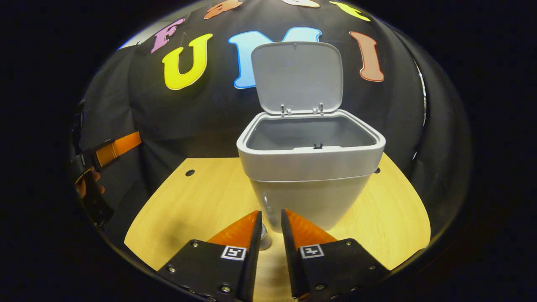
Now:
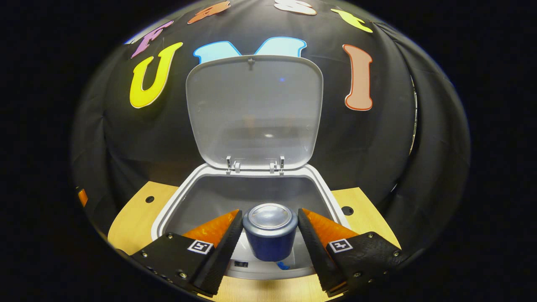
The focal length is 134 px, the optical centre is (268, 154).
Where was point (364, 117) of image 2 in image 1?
[379, 88]
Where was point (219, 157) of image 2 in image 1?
[275, 107]
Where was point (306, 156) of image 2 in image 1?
[337, 103]
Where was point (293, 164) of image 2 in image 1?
[329, 109]
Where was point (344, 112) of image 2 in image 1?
[361, 83]
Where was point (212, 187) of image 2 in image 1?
[269, 133]
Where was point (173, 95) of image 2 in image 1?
[214, 75]
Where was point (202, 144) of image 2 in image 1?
[262, 99]
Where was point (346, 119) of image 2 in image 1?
[364, 88]
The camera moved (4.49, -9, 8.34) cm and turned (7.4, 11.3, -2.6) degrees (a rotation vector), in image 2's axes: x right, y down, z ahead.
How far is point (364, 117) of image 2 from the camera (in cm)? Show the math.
Match in image 1: (379, 88)
Lens distortion: too large to triangulate
Depth ≈ 36.7 cm
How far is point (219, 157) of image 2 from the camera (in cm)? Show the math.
Match in image 1: (275, 107)
Lens distortion: too large to triangulate
Depth ≈ 21.8 cm
